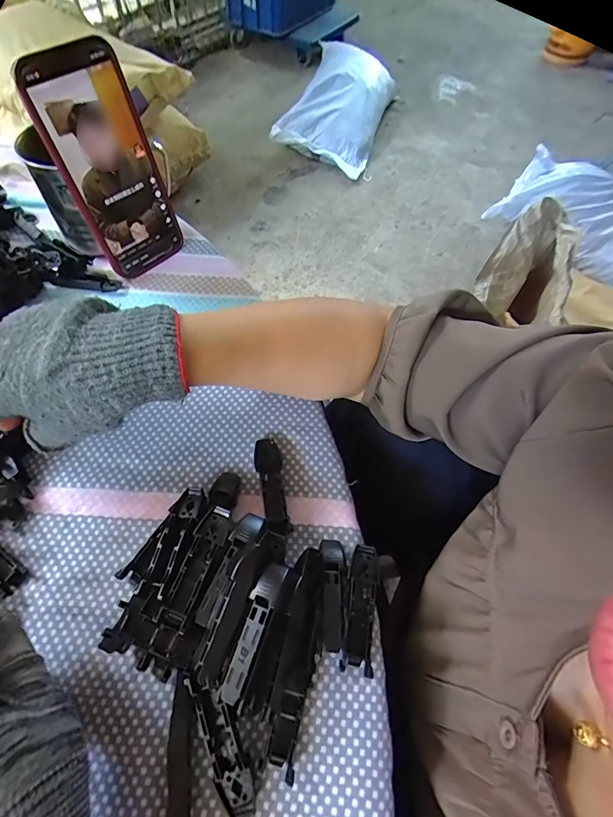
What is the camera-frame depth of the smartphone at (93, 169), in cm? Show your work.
Opposite edges: (54, 46), (146, 272)
Actual span across the line of sight ~ 20.0 cm
Span in the image = sqrt((146 - 54)**2 + (272 - 46)**2) = 244 px
Focal length ~ 400 px
Depth = focal length * actual span / span in the image = 400 * 20.0 / 244 = 32.8 cm
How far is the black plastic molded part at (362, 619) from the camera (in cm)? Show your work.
Opposite edges: (364, 545), (357, 667)
Actual span across the line of sight ~ 7.3 cm
Span in the image = sqrt((364 - 357)**2 + (667 - 545)**2) = 122 px
Depth = focal length * actual span / span in the image = 400 * 7.3 / 122 = 23.9 cm
